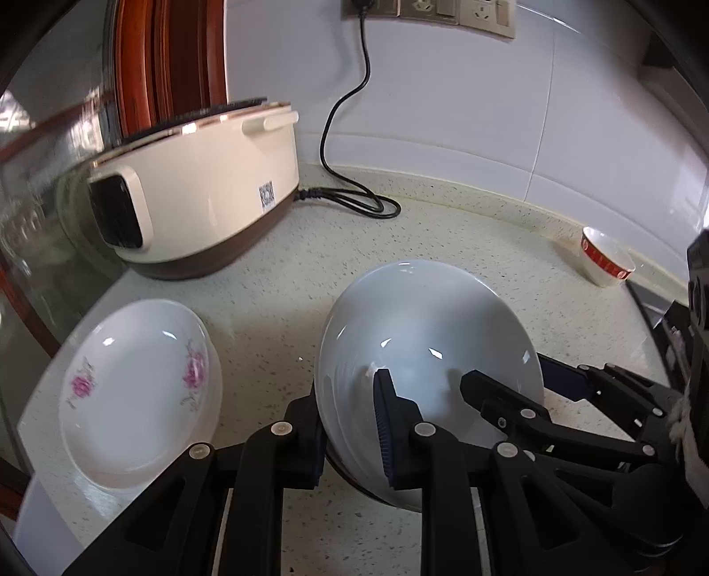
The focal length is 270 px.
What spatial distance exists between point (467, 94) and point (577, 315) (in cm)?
34.2

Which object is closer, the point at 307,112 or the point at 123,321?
the point at 123,321

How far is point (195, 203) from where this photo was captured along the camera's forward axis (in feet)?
0.670

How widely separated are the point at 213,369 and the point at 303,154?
411 mm

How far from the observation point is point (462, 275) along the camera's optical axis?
13.5 centimetres

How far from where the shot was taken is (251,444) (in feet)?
0.229

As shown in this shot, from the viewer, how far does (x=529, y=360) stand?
118mm

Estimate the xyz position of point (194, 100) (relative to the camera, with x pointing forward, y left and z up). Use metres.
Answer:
(0.328, 0.280, 0.368)

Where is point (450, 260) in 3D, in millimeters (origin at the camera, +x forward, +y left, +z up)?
(301, -119, 52)

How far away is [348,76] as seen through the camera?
0.315m

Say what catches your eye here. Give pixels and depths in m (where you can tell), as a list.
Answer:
- small red-and-white bowl [605, 261]
- large white bowl [426, 337]: 0.148 m
- cream rice cooker [195, 194]: 0.200 m

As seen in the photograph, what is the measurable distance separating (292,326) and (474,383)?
15.2 centimetres

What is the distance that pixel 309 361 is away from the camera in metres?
0.202

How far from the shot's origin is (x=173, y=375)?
0.161 m

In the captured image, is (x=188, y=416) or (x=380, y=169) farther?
(x=380, y=169)

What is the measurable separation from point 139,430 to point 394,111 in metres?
0.490

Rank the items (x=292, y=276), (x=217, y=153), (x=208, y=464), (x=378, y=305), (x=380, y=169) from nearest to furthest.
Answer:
1. (x=208, y=464)
2. (x=378, y=305)
3. (x=217, y=153)
4. (x=292, y=276)
5. (x=380, y=169)

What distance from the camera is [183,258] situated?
0.229 meters
